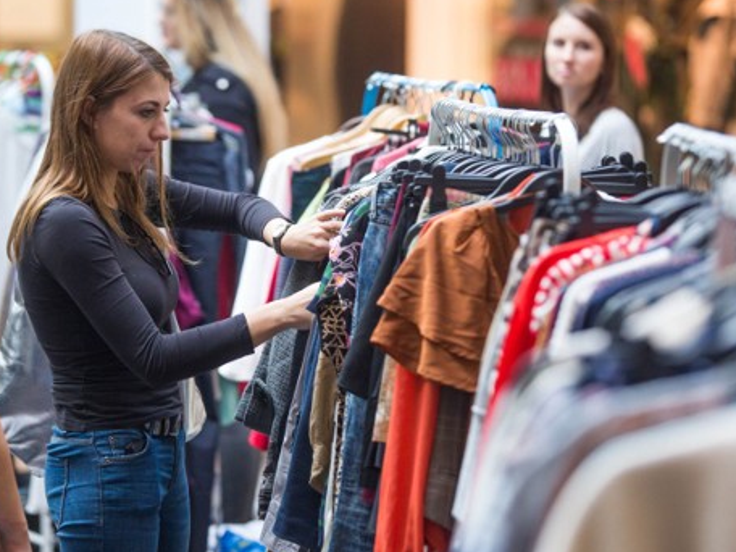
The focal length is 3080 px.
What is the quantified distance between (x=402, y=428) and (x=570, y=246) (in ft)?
2.50

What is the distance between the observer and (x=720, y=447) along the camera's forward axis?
11.0 feet

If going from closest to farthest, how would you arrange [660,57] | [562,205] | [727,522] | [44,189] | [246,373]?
[727,522], [562,205], [44,189], [246,373], [660,57]

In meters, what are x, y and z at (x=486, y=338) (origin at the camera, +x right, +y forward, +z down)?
(0.21, 5.34, 0.11)

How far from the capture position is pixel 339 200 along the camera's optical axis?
6981 millimetres

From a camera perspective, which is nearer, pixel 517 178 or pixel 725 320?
pixel 725 320

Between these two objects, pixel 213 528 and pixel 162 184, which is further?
pixel 213 528

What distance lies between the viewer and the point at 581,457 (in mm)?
3621

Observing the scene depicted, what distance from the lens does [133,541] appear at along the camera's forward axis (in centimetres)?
653

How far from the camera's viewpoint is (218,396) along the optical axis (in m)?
10.5

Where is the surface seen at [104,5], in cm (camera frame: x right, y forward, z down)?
(-129, 1500, -132)

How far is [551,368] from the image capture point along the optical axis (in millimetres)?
4006

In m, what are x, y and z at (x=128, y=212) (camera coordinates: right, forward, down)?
(-0.53, 6.75, -0.14)

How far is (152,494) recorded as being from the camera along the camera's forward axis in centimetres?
661

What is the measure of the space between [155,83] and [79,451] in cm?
81

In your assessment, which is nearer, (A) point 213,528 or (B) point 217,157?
(B) point 217,157

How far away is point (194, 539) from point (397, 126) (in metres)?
2.64

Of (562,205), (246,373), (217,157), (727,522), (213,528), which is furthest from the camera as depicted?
(213,528)

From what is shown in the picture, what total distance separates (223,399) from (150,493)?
3.99 m

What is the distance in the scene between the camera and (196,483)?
1050 cm

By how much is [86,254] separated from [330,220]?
2.31ft

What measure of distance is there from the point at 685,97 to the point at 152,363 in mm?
8750

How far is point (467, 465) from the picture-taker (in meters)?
5.04
